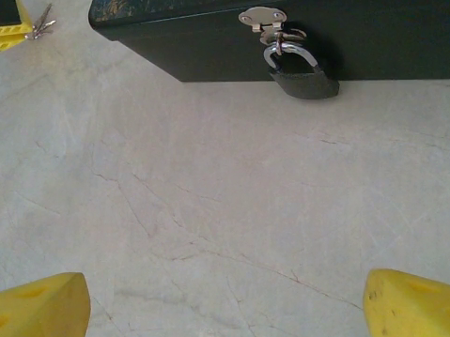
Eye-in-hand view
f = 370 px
up or down, gripper frame, gripper line to the metal hasp located at (263, 17), how far
Shift 2.1 inches up to line up.
The black box located at (411, 19) is the target. How far do I shift sideways and vertically to align?
Just 2.9 inches right and 2.2 inches up.
What is the lateral distance, with direction, from the gripper tips to the metal hasp located at (263, 17)?
Looks like 0.7 inches right.
How far away along the pointing direction is the padlock located at (303, 75) from the gripper fingertips?
4.9 inches in the pointing direction.
As the gripper's camera sees it, which way, up or down, to aim at the padlock located at (303, 75)?
That's a move up.
Along the approach direction, how far is the metal hasp located at (263, 17) past the fingertips?
That'd be 4.1 inches.
Check: the padlock located at (303, 75) lies to the left of the end effector? Reply YES or NO.
NO.
